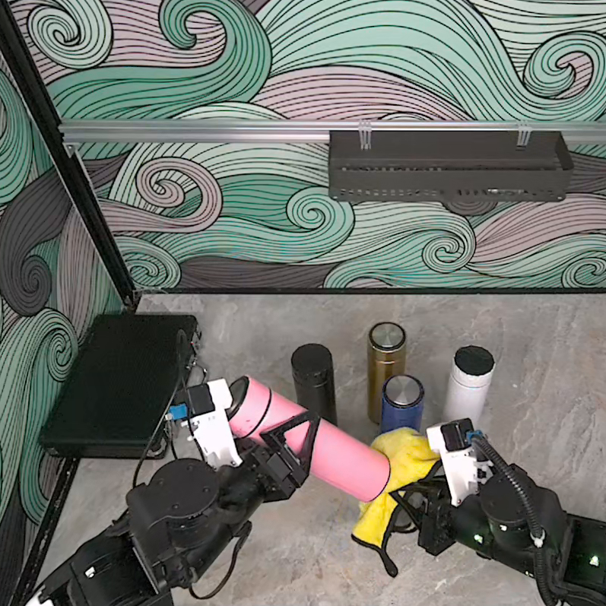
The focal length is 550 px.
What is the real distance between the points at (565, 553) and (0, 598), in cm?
83.4
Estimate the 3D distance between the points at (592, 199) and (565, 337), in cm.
28.4
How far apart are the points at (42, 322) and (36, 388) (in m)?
0.116
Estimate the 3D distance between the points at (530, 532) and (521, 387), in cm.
59.9
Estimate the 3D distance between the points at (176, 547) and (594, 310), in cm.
102.0
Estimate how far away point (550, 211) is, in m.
1.131
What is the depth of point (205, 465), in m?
0.476
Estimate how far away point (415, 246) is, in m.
1.198
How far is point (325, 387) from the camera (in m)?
0.870
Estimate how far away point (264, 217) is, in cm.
113.9
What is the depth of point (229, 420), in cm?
56.8
